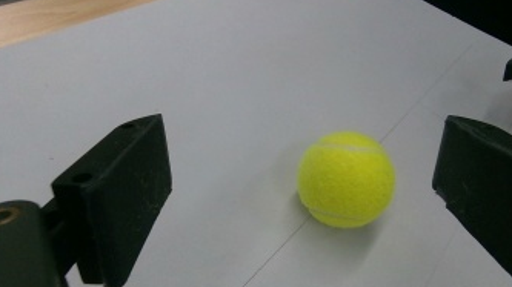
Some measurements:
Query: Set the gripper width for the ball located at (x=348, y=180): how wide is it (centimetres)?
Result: 6.3 centimetres
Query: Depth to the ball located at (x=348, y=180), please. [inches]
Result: 8.0 inches
